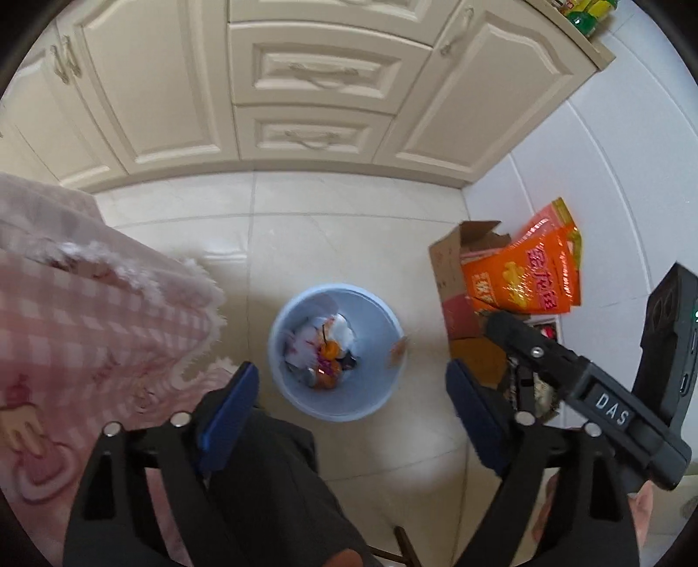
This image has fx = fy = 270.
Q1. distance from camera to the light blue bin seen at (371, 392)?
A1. ~518 millimeters

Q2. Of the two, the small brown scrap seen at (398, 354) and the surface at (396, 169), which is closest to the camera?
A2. The small brown scrap seen at (398, 354)

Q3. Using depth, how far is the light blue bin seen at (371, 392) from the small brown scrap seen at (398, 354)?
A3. ~103 millimeters

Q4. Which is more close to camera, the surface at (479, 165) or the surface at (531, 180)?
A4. The surface at (531, 180)

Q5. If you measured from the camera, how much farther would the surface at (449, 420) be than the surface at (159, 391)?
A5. ~558 millimeters

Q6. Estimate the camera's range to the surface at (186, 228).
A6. ~686 millimeters

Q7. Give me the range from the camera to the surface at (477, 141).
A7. ~655 millimeters

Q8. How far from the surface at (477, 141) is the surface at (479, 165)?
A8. ~133 millimeters

